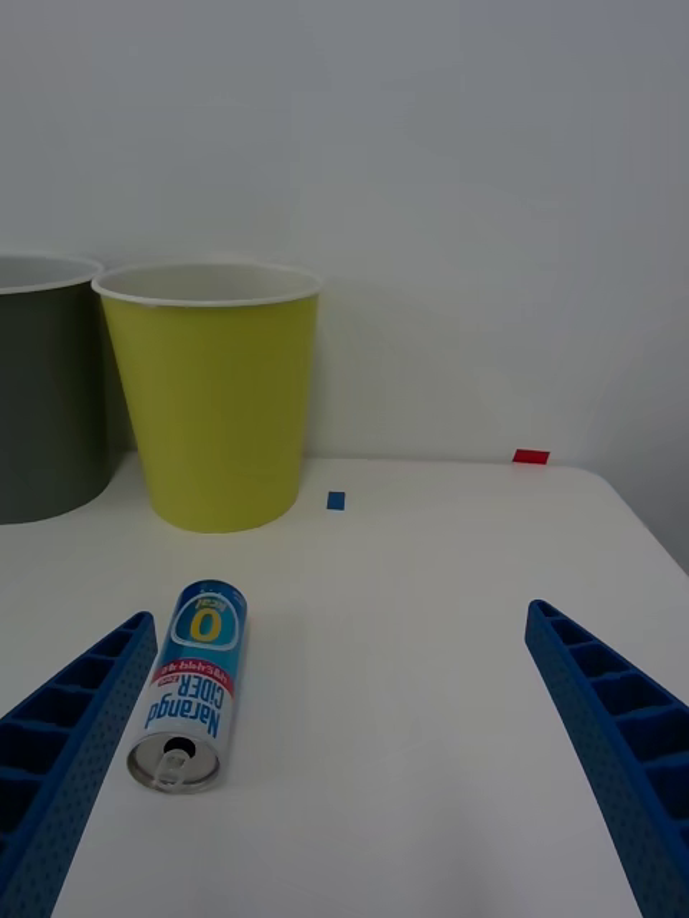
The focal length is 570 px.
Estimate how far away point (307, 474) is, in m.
0.676
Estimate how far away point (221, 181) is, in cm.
56.1
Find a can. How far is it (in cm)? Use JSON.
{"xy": [187, 712], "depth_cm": 31.3}
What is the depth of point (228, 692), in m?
0.346
